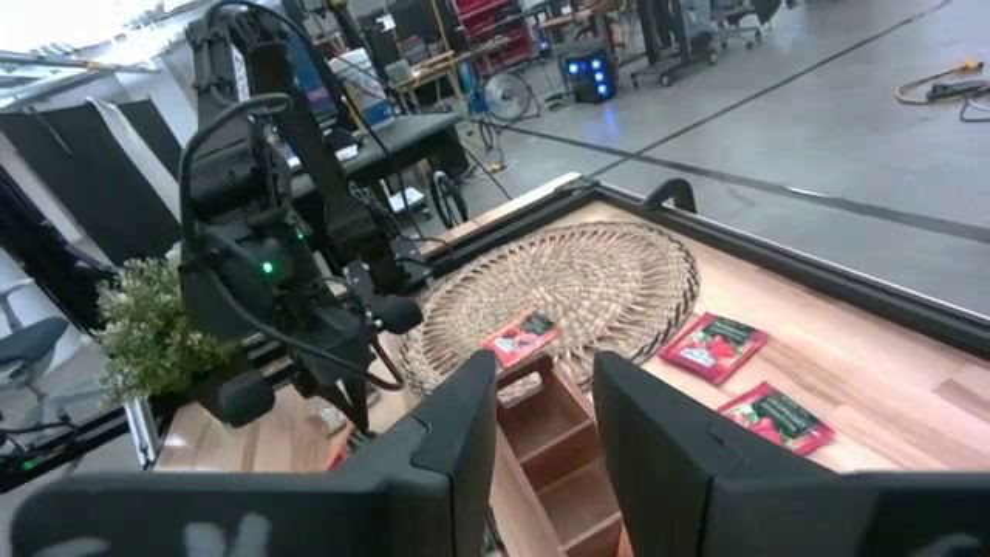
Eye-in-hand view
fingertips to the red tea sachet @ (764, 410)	33.8 centimeters
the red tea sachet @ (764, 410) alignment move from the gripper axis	19.1 centimeters right and 16.7 centimeters down
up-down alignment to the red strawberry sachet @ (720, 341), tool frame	15.3 centimeters down
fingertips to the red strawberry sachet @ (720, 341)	39.7 centimeters
